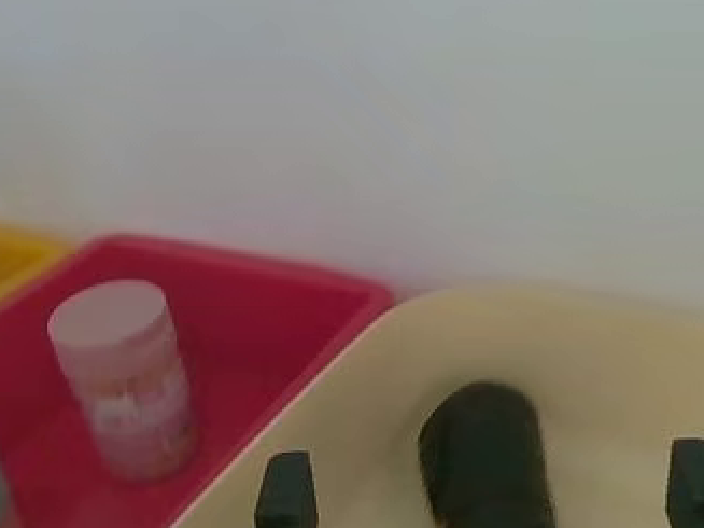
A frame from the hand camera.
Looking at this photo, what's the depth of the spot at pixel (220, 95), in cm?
41.8
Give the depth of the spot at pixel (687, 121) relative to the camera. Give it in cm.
31.3
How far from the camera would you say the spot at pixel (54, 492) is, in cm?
40.1
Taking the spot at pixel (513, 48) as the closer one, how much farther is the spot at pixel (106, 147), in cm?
12.7
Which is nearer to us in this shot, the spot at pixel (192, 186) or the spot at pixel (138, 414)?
spot at pixel (138, 414)
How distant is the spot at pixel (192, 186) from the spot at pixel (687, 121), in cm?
25.3
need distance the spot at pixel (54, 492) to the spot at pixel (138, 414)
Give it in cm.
6.1
